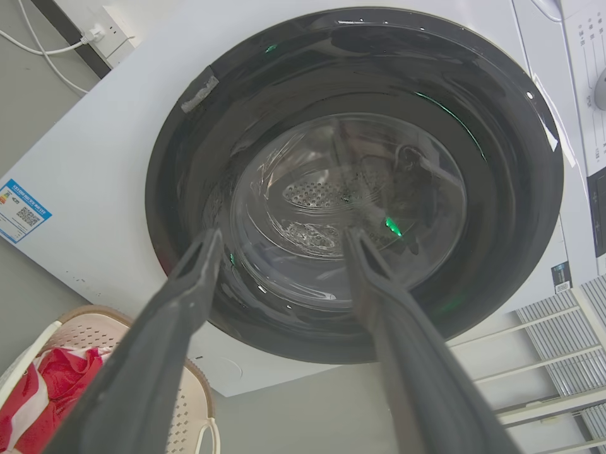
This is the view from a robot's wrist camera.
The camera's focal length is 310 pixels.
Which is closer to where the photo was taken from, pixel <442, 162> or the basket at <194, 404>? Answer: pixel <442, 162>
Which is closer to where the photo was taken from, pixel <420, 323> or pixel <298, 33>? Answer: pixel <420, 323>
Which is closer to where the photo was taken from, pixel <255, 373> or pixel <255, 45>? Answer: pixel <255, 45>
